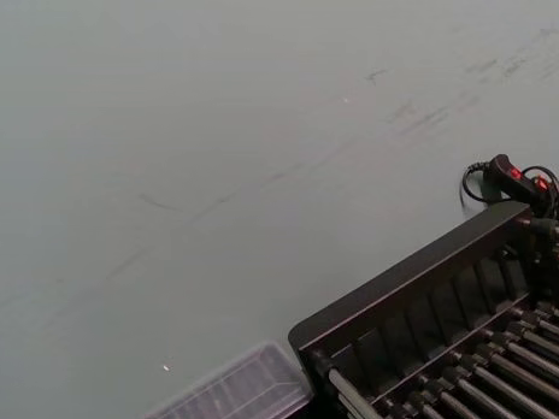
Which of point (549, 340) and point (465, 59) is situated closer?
point (549, 340)

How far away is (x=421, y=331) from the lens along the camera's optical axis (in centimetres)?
39.3

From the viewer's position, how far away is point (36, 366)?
0.403 metres

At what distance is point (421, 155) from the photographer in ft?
1.518

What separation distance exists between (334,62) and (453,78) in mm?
132

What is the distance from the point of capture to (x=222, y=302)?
43.3 centimetres

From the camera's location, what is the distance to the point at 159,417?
1.414 feet

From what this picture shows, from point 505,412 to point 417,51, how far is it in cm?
30.8

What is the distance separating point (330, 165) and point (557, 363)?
0.774 feet

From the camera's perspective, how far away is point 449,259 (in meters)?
0.381

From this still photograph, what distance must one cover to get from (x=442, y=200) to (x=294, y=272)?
172 millimetres

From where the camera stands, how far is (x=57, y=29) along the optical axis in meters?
0.339

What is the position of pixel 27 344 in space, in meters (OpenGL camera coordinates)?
(-0.201, -0.108, -0.396)

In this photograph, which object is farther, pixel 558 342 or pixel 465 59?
pixel 465 59

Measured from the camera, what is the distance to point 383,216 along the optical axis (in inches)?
18.27

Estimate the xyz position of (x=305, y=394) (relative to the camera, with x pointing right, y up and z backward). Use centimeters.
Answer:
(2.1, -14.4, -38.0)

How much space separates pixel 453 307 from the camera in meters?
0.397

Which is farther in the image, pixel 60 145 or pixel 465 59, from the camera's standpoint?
pixel 465 59

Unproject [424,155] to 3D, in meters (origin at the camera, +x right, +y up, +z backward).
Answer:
(0.143, 0.053, -0.464)

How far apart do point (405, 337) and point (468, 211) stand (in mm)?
178

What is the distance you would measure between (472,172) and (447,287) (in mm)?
150
